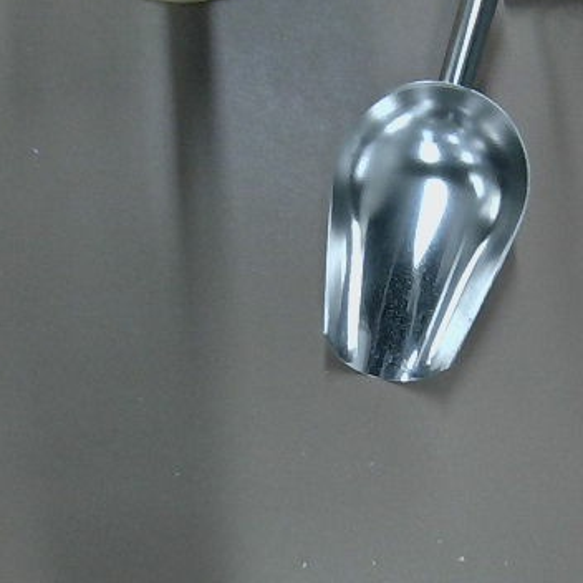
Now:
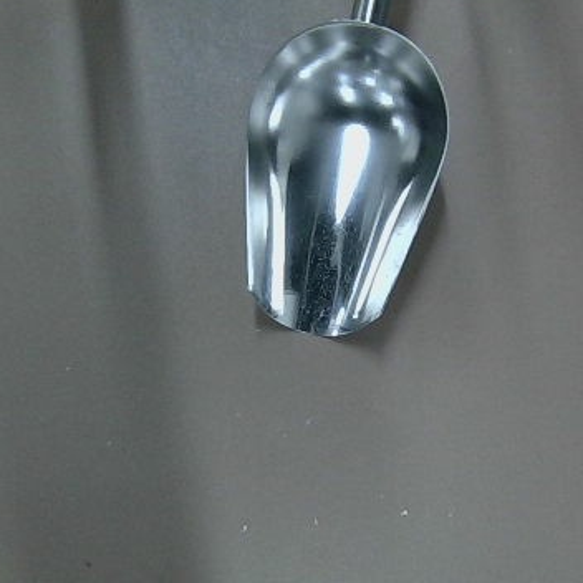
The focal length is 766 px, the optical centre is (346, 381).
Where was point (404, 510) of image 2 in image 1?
[461, 558]
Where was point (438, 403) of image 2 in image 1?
[499, 453]
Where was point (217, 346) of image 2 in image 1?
[287, 386]
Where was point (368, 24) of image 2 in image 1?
[455, 85]
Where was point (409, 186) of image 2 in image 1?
[486, 241]
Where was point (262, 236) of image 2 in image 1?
[340, 279]
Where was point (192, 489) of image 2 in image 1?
[255, 524]
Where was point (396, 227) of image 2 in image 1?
[471, 280]
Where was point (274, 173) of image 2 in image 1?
[355, 219]
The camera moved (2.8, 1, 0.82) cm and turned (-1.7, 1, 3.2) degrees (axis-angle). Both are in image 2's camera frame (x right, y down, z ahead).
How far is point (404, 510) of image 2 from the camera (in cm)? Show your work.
Match in image 1: (461, 558)
Lens distortion: small
With the camera's turn undone = (461, 558) rotated by (1.7, -1, -3.2) degrees = (456, 528)
Parallax in x = 456 − 404 = 52 px
Pixels from centre = 456 − 346 = 110 px
Depth = (focal length × move right − pixels from centre × move ahead) ÷ parallax = (766 × 2.8 − 110 × 0.82) ÷ 52 = (2144.8 − 90.2) ÷ 52 = 2054.6 ÷ 52 = 39.5 cm
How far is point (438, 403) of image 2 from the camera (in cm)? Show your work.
Match in image 1: (499, 453)
Lens distortion: small
With the camera's turn undone = (499, 453) rotated by (1.7, -1, -3.2) degrees = (488, 422)
Parallax in x = 488 − 438 = 50 px
Pixels from centre = 488 − 346 = 142 px
Depth = (focal length × move right − pixels from centre × move ahead) ÷ parallax = (766 × 2.8 − 142 × 0.82) ÷ 50 = (2144.8 − 116.44) ÷ 50 = 2028.36 ÷ 50 = 40.6 cm
